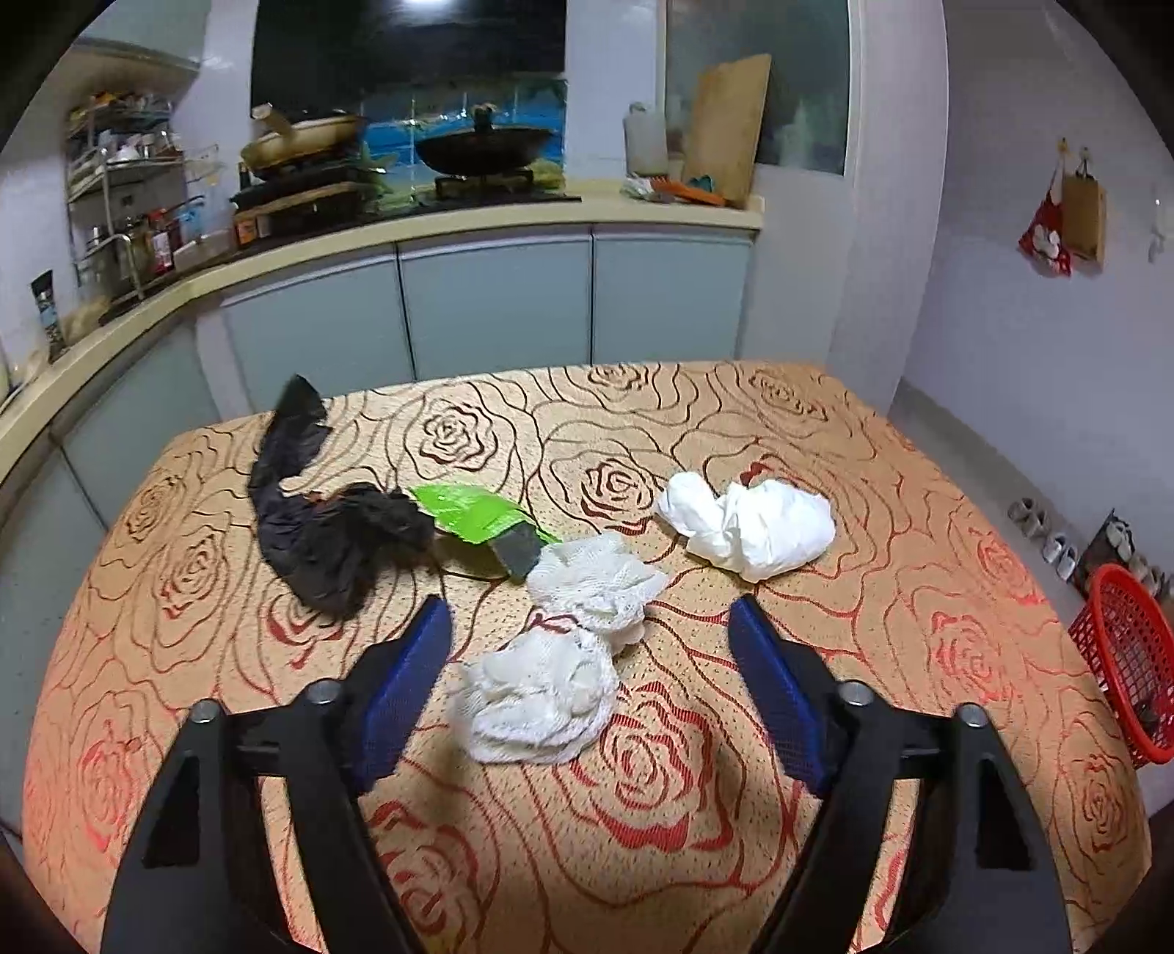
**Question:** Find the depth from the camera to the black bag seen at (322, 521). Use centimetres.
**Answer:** I'd say 15.1 cm.

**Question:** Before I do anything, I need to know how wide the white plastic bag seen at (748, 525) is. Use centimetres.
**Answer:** Maybe 4.1 cm.

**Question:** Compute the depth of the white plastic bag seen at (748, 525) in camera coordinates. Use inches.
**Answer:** Its depth is about 7.2 in.

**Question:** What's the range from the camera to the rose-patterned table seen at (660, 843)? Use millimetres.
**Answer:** Estimated at 112 mm.

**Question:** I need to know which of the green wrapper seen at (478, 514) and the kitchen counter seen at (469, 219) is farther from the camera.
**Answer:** That's the kitchen counter.

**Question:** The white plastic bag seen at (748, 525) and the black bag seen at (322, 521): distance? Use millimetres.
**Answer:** It comes to 172 mm.

